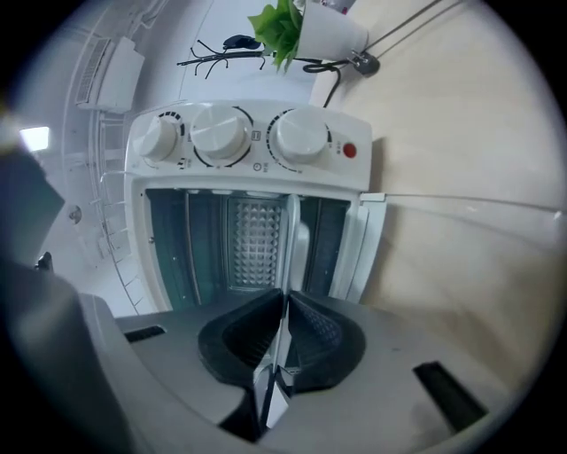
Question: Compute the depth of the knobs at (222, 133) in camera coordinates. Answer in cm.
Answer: 7.9 centimeters

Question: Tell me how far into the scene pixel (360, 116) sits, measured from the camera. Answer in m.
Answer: 0.148 meters

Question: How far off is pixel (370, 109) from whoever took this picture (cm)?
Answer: 12.3 centimeters

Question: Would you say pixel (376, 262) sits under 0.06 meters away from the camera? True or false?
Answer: false

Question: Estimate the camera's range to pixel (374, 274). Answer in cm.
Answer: 11.8 centimeters

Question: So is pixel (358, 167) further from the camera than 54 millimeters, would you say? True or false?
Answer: true

